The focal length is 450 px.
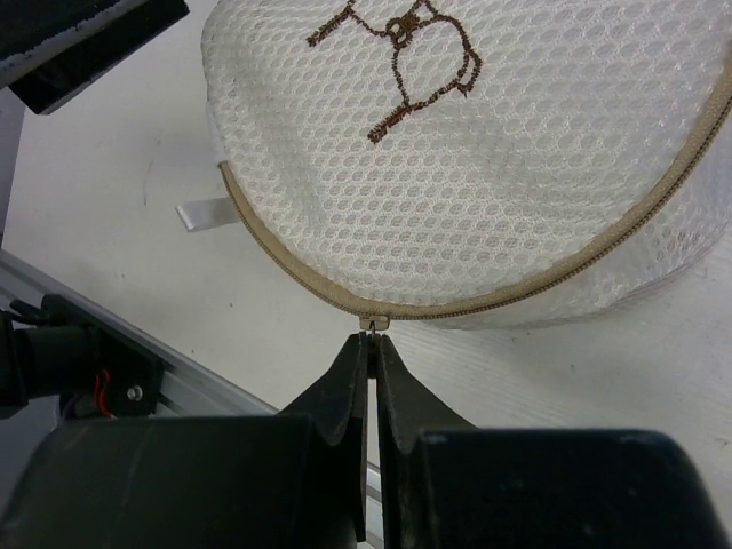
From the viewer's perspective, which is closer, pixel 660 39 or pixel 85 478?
pixel 85 478

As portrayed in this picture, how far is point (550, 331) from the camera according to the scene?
0.801ft

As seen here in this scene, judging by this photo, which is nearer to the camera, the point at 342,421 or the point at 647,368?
the point at 342,421

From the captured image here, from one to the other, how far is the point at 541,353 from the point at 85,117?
0.506 meters

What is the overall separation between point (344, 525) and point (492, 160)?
0.099 meters

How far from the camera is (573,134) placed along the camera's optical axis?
113mm

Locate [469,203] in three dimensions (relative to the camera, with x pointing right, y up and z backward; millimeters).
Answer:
(27, 22, -127)

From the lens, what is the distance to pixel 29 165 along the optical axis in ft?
1.725

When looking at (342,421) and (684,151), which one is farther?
(684,151)

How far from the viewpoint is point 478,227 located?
0.411ft

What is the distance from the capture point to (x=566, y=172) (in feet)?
0.377

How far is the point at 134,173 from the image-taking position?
428 millimetres

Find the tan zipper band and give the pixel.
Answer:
[515,292]

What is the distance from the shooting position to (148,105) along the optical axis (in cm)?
42.1

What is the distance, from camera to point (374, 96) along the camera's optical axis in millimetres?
137

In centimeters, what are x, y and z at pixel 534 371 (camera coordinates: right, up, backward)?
(8.8, -4.9, -24.7)

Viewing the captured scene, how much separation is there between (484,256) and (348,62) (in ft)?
0.247

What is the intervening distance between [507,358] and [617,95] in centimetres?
17.1
